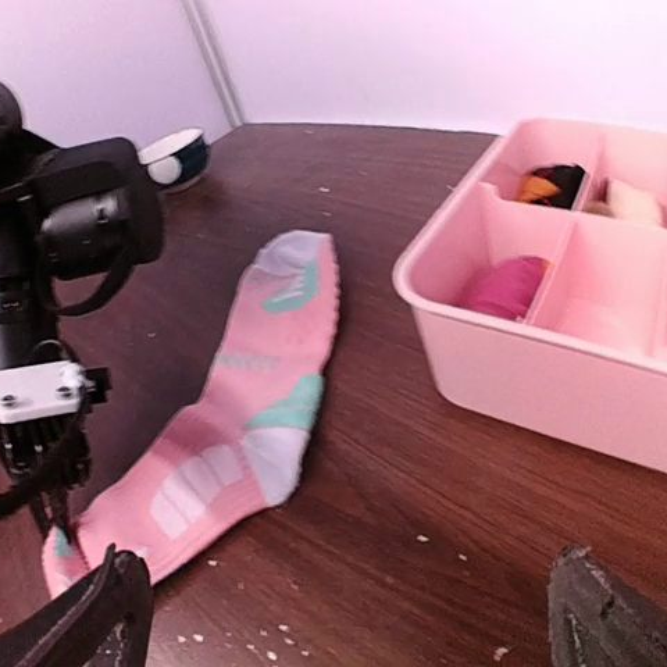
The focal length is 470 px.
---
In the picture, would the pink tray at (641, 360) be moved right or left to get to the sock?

Left.

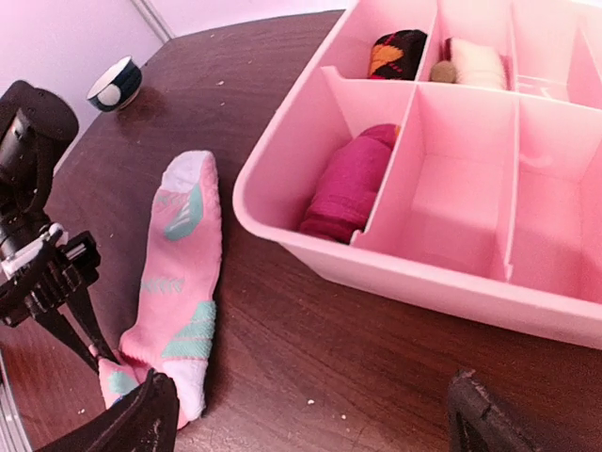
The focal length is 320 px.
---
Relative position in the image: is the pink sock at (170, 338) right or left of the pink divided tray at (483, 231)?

Left.

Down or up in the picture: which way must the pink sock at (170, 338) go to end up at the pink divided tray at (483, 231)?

Up.

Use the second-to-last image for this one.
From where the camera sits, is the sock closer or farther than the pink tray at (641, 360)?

Farther.

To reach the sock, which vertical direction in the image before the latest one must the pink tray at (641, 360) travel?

Down.

